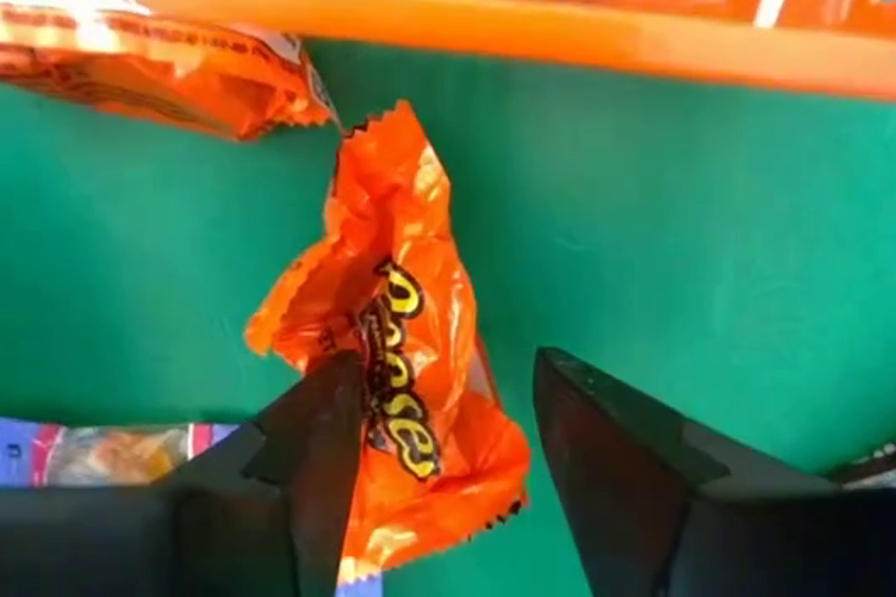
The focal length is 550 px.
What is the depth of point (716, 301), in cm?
11.2
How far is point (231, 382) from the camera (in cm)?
12.4
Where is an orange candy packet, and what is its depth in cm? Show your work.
Position in the image: (372, 294)
Edge pixels: (327, 203), (450, 545)
Apparent size = sqrt((450 - 327)^2 + (545 - 203)^2) = 363 px
True size: about 6.5 cm
Distance = focal length * true size / apparent size = 550 * 6.5 / 363 = 9.8 cm
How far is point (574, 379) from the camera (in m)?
0.09
